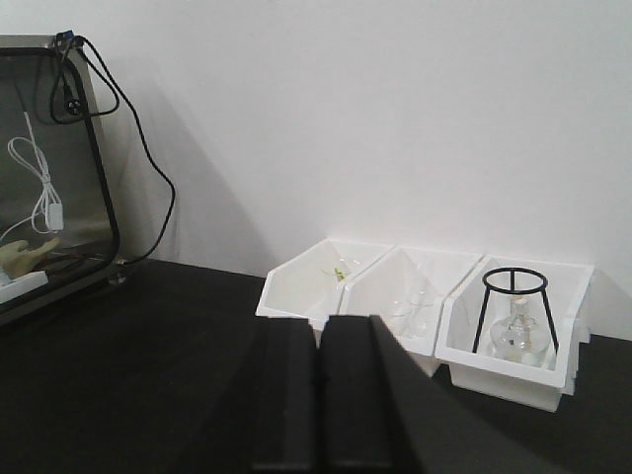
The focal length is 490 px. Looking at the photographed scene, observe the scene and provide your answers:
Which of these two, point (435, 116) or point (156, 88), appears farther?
point (156, 88)

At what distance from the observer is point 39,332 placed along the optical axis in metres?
1.007

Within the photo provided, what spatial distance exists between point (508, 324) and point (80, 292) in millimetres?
936

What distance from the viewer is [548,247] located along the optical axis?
2.477 ft

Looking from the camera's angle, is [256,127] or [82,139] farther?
[82,139]

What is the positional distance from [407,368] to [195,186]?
3.696ft

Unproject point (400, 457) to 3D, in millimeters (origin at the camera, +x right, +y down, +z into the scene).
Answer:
(12, 34, 71)

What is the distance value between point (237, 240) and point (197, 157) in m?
0.214

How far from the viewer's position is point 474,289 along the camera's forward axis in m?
0.713

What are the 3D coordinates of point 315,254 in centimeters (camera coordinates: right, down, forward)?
(0.0, 6.4, 94.6)

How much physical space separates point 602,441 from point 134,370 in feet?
2.216

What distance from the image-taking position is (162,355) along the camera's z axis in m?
0.855

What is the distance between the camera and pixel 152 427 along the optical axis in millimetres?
671

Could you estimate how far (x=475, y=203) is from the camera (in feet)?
2.618

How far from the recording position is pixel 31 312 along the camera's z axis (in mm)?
1056

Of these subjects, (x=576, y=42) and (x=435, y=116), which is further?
(x=435, y=116)

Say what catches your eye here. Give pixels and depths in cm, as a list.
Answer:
- metal-framed cabinet (49, 168): 107.4 cm

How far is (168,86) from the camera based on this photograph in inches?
43.89
